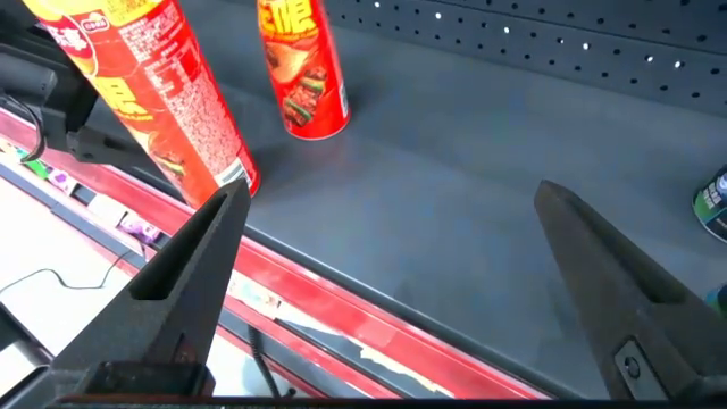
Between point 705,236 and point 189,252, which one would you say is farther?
point 705,236

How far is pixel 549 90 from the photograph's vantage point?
358 mm

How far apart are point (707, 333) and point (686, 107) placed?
367 millimetres

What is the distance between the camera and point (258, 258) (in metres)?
0.277

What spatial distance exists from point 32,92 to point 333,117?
22.5cm

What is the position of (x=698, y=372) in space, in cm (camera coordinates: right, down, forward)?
(5.5, 2.8, 6.1)

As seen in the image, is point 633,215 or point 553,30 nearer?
point 633,215

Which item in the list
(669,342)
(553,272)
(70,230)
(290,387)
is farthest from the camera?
(70,230)

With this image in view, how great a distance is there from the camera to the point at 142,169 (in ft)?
1.100

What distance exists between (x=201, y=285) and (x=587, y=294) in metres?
0.093

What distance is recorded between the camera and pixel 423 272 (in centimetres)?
24.9

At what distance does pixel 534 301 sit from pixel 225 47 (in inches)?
16.90

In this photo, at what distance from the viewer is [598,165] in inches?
11.71

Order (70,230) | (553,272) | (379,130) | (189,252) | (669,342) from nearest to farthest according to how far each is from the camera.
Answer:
(669,342) → (189,252) → (553,272) → (379,130) → (70,230)

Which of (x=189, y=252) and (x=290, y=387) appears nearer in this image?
(x=189, y=252)

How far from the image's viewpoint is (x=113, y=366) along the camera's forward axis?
0.197ft

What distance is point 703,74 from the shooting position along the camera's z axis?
1.017ft

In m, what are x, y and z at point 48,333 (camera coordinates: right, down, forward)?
(-1.046, 0.433, 1.239)

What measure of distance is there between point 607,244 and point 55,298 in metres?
1.686

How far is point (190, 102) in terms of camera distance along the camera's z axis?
210mm

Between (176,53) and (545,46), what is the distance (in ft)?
1.071

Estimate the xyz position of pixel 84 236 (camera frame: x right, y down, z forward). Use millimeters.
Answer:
(-972, 115, 1301)

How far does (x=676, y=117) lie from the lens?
1.070ft
